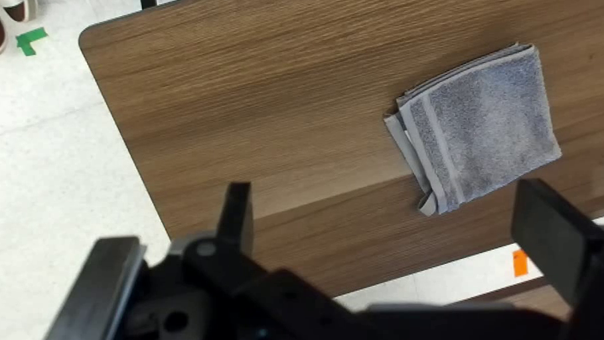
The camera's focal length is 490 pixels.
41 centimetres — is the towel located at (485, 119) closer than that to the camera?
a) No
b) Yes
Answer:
a
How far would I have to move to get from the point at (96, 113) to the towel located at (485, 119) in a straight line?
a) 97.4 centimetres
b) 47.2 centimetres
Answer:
a
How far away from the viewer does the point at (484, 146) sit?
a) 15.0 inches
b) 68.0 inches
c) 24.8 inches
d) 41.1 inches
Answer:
c
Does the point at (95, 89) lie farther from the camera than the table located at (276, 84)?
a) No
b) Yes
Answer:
b
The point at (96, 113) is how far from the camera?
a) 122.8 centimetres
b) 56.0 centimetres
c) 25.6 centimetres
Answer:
a
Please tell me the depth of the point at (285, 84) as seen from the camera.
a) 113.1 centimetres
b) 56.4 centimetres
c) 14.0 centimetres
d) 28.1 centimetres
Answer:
b
